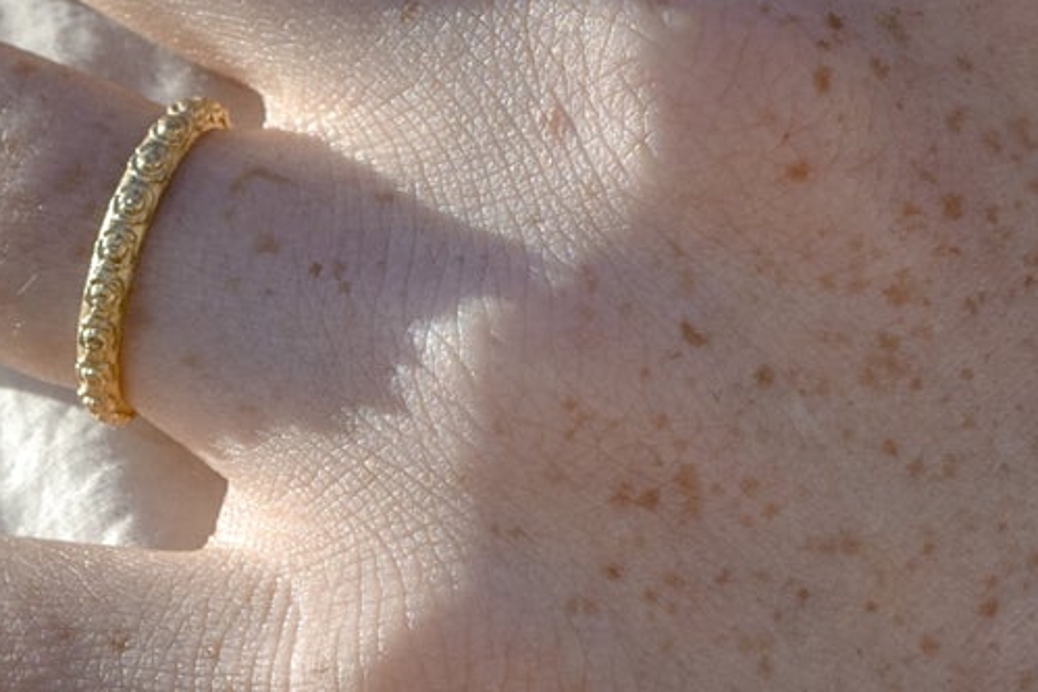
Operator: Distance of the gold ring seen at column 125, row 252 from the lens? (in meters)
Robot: 0.284
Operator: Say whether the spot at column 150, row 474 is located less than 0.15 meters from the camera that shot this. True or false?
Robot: False.
